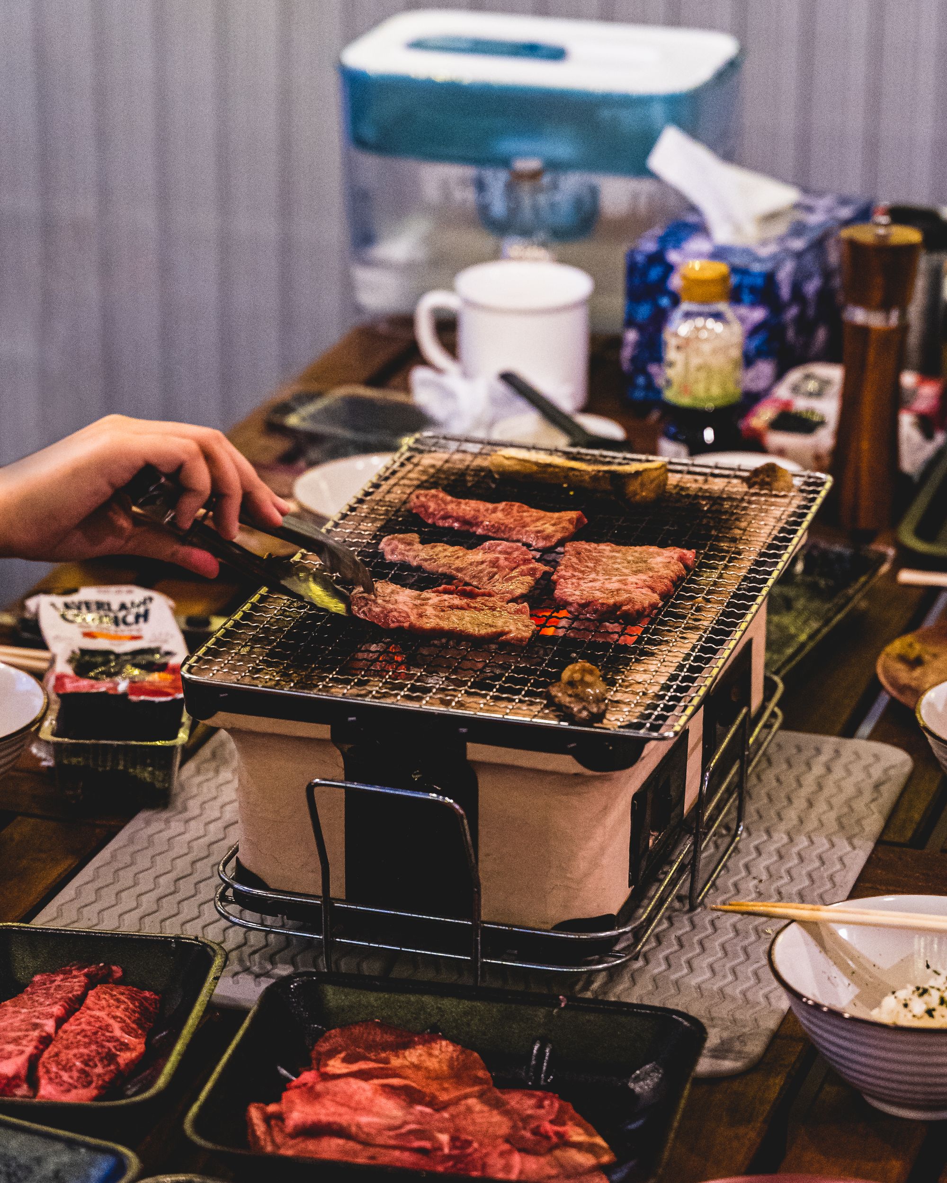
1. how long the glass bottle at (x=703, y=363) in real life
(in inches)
5
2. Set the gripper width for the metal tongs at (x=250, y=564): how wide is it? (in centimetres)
4
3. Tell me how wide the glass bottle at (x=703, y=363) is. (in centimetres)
5
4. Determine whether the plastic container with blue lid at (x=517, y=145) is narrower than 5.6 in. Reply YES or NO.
NO
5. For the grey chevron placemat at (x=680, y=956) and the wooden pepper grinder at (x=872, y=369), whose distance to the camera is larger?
wooden pepper grinder
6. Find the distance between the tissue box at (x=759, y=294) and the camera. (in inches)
66
